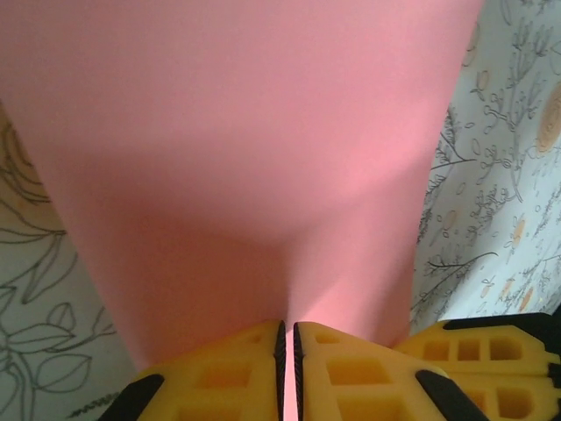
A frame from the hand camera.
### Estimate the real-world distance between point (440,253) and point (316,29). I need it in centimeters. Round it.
11 cm

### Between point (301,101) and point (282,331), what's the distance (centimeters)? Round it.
6 cm

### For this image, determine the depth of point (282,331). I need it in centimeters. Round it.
9 cm

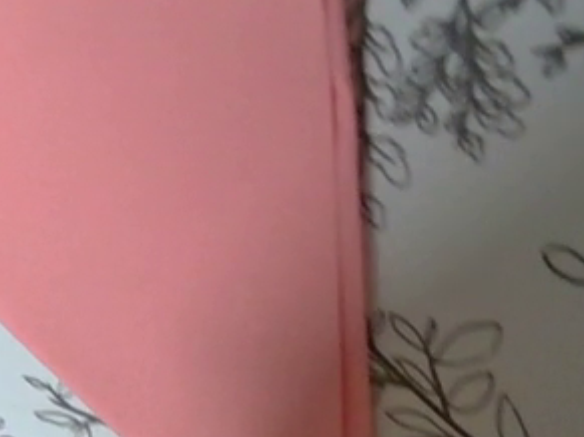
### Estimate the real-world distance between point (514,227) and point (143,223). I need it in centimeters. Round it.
4 cm

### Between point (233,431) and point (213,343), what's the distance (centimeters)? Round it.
1 cm

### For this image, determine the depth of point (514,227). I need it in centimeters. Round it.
7 cm

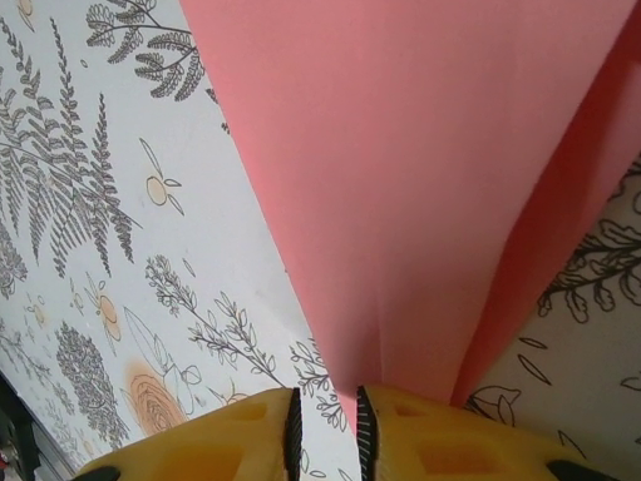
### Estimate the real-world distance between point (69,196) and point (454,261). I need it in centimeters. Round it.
14 cm

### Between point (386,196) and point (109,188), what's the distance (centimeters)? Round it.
10 cm

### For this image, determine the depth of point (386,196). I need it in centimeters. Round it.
8 cm

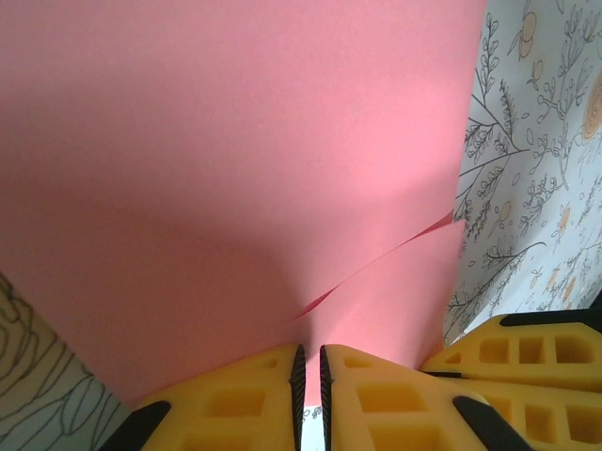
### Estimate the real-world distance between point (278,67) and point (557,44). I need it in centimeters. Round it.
13 cm

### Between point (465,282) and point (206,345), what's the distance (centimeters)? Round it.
11 cm

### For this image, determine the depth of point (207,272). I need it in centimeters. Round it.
7 cm

